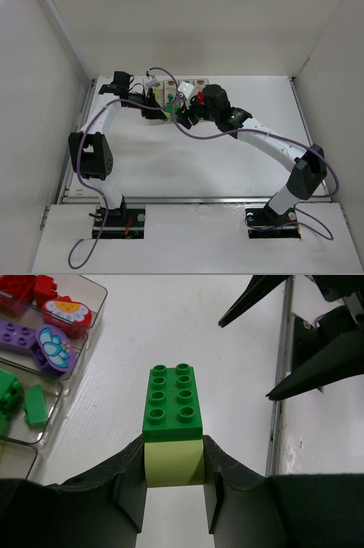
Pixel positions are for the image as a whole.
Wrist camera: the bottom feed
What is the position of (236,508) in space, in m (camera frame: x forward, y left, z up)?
(0.050, -0.012, -0.021)

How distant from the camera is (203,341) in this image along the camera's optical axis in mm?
455

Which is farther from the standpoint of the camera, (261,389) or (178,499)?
(261,389)

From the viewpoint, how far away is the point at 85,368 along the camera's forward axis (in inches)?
13.27

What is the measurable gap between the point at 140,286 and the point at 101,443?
1.004 ft

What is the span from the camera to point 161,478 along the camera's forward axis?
0.118 m

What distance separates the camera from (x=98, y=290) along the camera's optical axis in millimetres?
322

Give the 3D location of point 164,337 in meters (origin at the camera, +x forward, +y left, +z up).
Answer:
(0.416, 0.036, 0.145)

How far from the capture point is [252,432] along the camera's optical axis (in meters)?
0.450

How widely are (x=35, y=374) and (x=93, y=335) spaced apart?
0.131 metres

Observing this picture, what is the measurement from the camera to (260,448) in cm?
44.9

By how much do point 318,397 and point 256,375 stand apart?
0.690 feet

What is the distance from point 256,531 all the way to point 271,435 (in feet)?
1.520

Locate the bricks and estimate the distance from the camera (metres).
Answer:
[173,403], 0.130 metres

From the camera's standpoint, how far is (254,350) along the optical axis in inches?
20.40

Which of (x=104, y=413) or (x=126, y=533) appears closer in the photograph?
(x=126, y=533)

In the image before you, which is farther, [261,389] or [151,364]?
[261,389]

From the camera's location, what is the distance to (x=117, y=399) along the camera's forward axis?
0.346m
